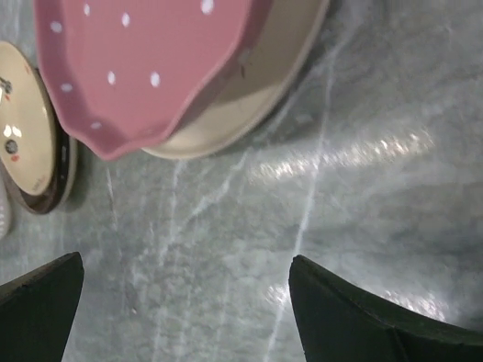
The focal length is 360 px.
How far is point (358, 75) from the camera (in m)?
0.17
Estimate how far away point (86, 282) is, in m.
0.40
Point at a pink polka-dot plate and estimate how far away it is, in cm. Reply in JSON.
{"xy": [132, 69], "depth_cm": 19.2}
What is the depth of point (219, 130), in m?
0.22
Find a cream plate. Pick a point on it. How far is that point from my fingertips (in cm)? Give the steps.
Where the fingertips would meet: pixel (183, 263), depth ≈ 14.9 cm
Cream plate: pixel (16, 98), depth ≈ 38.6 cm
Ahead = object depth - fingertip depth = 38.6 - 14.9 = 23.7 cm
Right of the fingertips ≈ -18.8 cm
Down from the fingertips ≈ -14.8 cm
Distance = √(ahead² + right² + down²) = √(23.7² + (-18.8)² + (-14.8)²) = 33.7 cm
